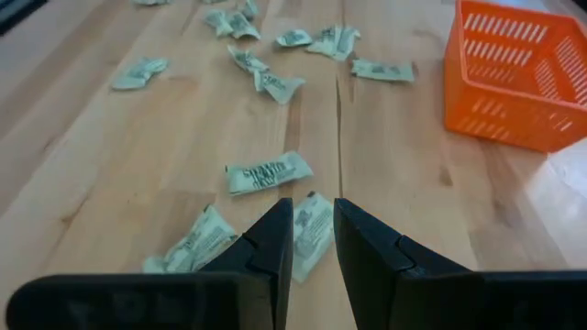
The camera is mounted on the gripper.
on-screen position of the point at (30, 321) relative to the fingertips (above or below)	Below
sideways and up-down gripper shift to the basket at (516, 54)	Right by 22.6 cm, up by 5.4 cm
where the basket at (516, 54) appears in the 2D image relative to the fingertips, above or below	Above
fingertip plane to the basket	23.7 cm
